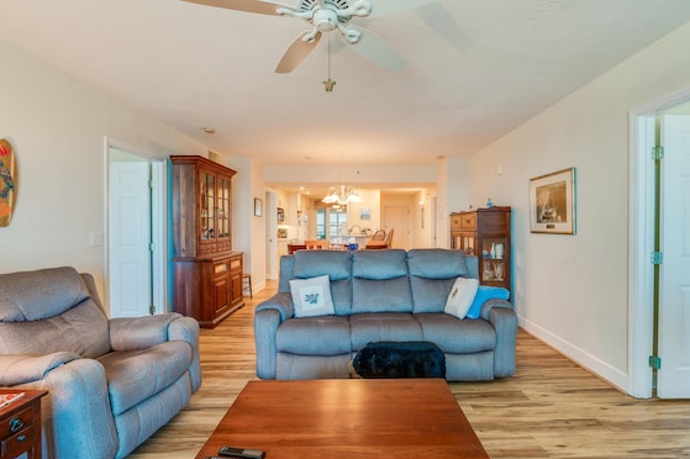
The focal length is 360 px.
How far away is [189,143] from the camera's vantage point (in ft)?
17.3

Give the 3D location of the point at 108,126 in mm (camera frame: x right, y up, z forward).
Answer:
(-2304, 1006, 3611)

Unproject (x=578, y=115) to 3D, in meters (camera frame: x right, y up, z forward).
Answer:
(2.21, 1.08, 3.30)

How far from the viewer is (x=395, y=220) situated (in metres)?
13.0

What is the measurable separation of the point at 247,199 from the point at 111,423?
4965 mm

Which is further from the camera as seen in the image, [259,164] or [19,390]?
[259,164]

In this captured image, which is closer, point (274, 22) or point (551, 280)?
point (274, 22)

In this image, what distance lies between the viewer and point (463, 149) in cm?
583

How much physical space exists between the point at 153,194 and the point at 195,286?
127 cm

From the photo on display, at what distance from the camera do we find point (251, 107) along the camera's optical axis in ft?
12.7

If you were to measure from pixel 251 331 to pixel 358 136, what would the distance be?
2924 mm

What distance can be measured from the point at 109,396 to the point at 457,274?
9.29 feet

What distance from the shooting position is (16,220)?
2714 mm

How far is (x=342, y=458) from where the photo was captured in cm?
130

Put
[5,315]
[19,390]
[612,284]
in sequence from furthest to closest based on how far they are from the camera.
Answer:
[612,284], [5,315], [19,390]

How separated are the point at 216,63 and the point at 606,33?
279 centimetres

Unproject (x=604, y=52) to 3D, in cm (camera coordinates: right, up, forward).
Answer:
(191, 130, 256)

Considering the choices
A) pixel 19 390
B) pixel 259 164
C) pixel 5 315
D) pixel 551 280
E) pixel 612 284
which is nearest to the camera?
pixel 19 390

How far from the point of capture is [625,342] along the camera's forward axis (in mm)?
2705

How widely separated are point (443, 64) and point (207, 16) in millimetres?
1711

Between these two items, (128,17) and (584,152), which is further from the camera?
(584,152)

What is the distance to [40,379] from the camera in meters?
1.74

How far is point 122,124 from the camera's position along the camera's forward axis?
383cm
